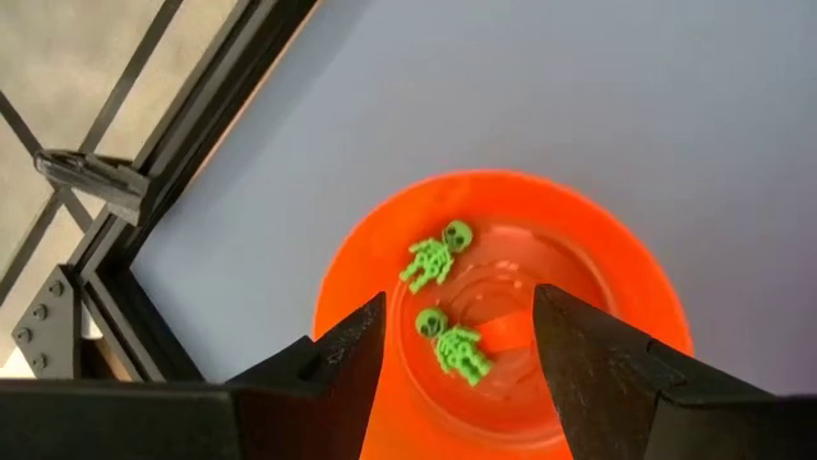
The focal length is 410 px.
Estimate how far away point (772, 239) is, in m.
0.139
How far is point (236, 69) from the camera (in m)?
0.201
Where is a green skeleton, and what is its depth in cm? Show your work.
Position in the image: (455, 340)
Edge pixels: (432, 308), (480, 380)
Apparent size = √((480 − 432)² + (380 − 308)²) = 87 px
True size ≈ 3.4 cm
Distance = focal length × true size ÷ apparent size = 410 × 3.4 ÷ 87 = 16.0 cm
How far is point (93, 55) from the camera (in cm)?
141.8
